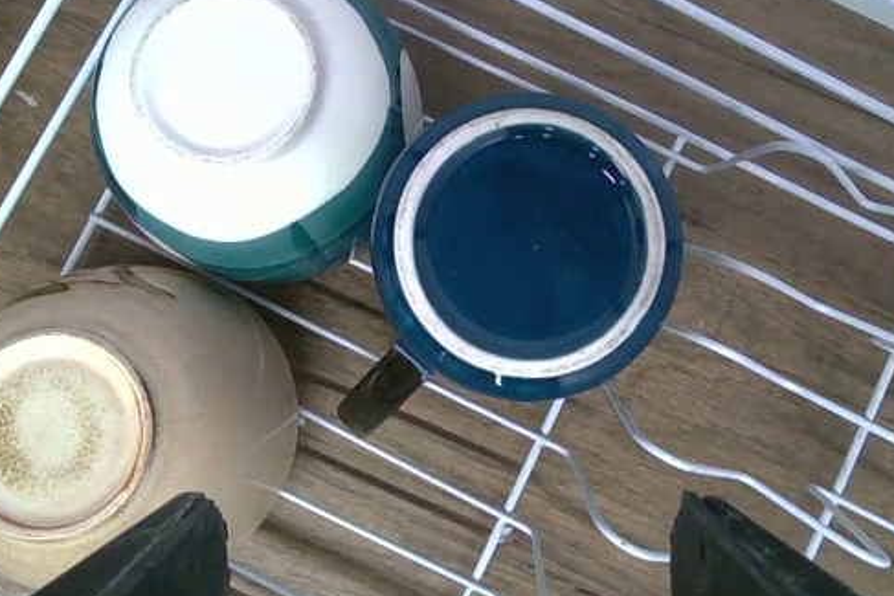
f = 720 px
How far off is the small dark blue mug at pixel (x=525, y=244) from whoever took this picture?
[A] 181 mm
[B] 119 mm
A
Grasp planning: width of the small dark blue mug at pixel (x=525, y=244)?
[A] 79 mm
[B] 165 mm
A
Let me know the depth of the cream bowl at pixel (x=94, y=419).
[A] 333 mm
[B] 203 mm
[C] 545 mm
B
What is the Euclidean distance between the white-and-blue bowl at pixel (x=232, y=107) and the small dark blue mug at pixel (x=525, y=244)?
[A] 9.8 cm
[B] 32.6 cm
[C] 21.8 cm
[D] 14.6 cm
A
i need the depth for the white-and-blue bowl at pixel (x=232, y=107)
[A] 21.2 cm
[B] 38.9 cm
A
